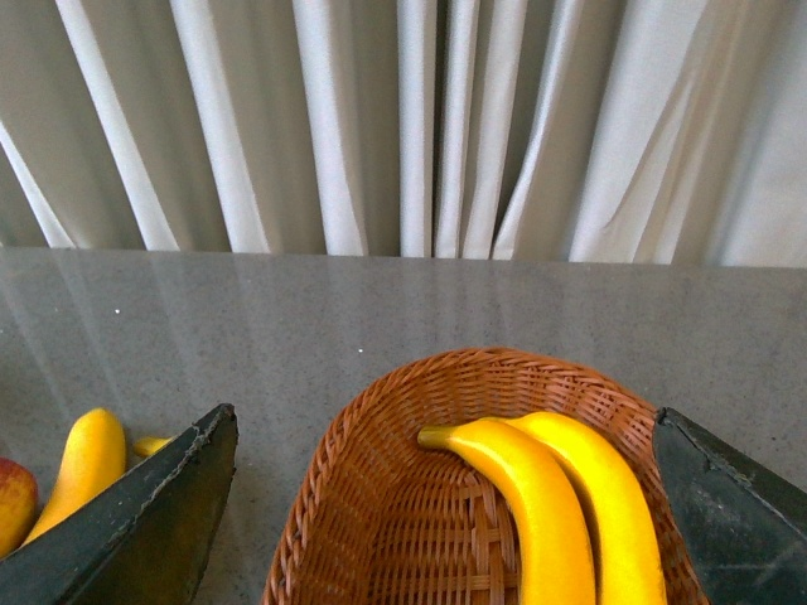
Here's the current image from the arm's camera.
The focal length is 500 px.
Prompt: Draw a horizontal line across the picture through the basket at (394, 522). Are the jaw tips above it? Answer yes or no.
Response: yes

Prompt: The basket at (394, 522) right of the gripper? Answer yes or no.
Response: no

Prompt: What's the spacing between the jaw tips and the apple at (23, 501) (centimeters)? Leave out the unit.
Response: 33.3

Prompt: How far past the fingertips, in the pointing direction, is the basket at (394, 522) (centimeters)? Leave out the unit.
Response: 13.8

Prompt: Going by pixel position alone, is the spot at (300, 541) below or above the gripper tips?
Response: below

